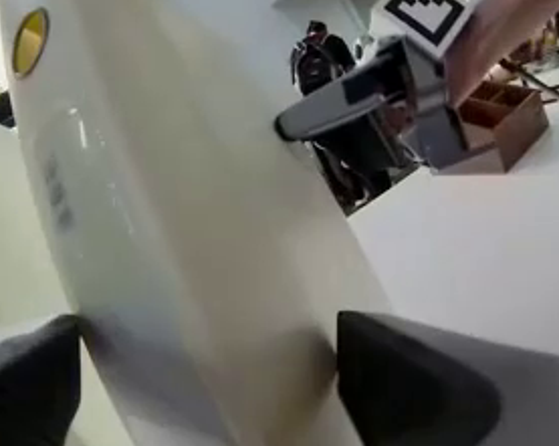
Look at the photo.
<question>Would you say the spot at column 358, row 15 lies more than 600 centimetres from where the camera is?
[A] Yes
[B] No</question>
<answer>[B]</answer>
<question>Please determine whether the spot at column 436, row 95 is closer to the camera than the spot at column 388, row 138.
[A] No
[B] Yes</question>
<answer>[B]</answer>
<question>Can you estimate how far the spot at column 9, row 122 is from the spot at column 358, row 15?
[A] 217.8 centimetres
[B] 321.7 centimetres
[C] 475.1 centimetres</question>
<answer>[C]</answer>
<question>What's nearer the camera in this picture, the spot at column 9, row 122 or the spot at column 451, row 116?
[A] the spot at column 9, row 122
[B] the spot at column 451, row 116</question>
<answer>[B]</answer>
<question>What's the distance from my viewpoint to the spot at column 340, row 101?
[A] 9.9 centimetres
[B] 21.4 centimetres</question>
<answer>[B]</answer>
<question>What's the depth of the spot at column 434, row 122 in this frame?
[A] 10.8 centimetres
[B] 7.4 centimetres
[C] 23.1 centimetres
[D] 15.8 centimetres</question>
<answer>[C]</answer>
